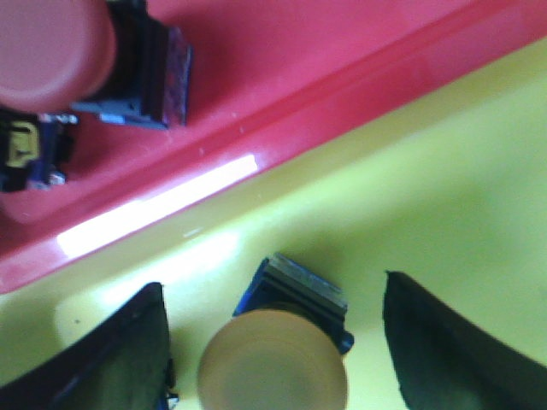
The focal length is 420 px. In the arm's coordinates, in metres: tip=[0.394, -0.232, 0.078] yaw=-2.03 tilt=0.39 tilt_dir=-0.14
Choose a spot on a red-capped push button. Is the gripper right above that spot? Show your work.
Red-capped push button: at (50, 47)
Spot straight below the gripper: (281, 310)
Error right in the image ≈ -0.049 m
Error up in the image ≈ 0.067 m
Image right, in the arm's axes = (cos(yaw), sin(yaw)) = (cos(-2.03), sin(-2.03)) = (-0.443, -0.896)
Image up, in the arm's axes = (-sin(yaw), cos(yaw)) = (0.896, -0.443)
Move = error right × image right + error up × image up = -0.049 × (-0.443, -0.896) + 0.067 × (0.896, -0.443) = (0.082, 0.014) m
New position = tip + move = (0.394, -0.232) + (0.082, 0.014) = (0.476, -0.218) m
Length of the move = √(0.082² + 0.014²) = 0.083 m
Lined up (within 0.02 m)? 0.083 ≥ 0.02, so no
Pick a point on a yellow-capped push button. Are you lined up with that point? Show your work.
Yellow-capped push button: at (275, 380)
Spot straight below the gripper: (281, 310)
Error right in the image ≈ 0.000 m
Error up in the image ≈ -0.012 m
Image right, in the arm's axes = (cos(yaw), sin(yaw)) = (cos(-2.03), sin(-2.03)) = (-0.443, -0.896)
Image up, in the arm's axes = (-sin(yaw), cos(yaw)) = (0.896, -0.443)
Move = error right × image right + error up × image up = 0.000 × (-0.443, -0.896) + (-0.012) × (0.896, -0.443) = (-0.011, 0.005) m
New position = tip + move = (0.394, -0.232) + (-0.011, 0.005) = (0.383, -0.227) m
Length of the move = √((-0.011)² + 0.005²) = 0.012 m
Lined up (within 0.02 m)? 0.012 < 0.02, so yes
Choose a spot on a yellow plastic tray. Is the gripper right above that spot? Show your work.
Yellow plastic tray: at (445, 189)
Spot straight below the gripper: (281, 310)
Error right in the image ≈ 0.060 m
Error up in the image ≈ 0.033 m
Image right, in the arm's axes = (cos(yaw), sin(yaw)) = (cos(-2.03), sin(-2.03)) = (-0.443, -0.896)
Image up, in the arm's axes = (-sin(yaw), cos(yaw)) = (0.896, -0.443)
Move = error right × image right + error up × image up = 0.060 × (-0.443, -0.896) + 0.033 × (0.896, -0.443) = (0.003, -0.068) m
New position = tip + move = (0.394, -0.232) + (0.003, -0.068) = (0.397, -0.300) m
Length of the move = √(0.003² + (-0.068)²) = 0.068 m
Lined up (within 0.02 m)? 0.068 ≥ 0.02, so no
